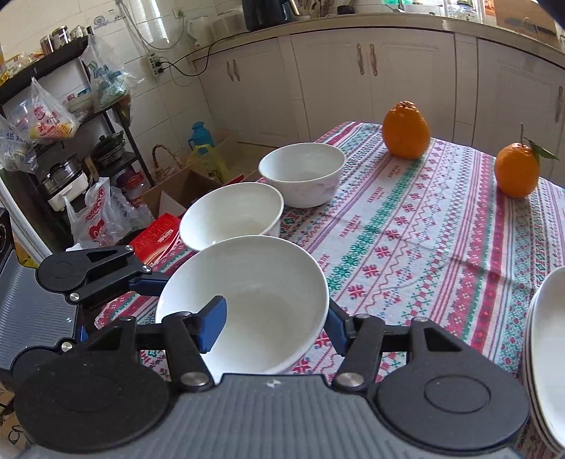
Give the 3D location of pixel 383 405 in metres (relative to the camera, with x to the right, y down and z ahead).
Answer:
(0.024, 0.035, 0.045)

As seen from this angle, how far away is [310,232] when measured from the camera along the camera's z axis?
30.0 centimetres

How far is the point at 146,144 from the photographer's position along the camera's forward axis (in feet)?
4.904

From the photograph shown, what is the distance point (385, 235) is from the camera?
27.4cm

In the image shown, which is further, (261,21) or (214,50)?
(214,50)

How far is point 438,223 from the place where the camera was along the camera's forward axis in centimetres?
26.9

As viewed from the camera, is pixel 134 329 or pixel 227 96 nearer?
pixel 134 329

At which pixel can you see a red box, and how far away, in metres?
(158, 237), 0.609 metres

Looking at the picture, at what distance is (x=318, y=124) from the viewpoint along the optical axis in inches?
49.56

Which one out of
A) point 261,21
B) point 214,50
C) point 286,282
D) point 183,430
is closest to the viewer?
point 183,430

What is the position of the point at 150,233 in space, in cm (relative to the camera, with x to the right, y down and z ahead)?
(-32.0, -2.2, 63.4)

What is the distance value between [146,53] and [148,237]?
141.1cm

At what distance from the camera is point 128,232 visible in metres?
1.027

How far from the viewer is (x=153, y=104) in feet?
4.630

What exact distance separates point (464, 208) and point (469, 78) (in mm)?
788

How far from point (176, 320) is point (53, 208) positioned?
132.1 cm

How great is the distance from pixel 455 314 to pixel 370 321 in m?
0.160

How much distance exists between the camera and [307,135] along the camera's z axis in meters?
1.355
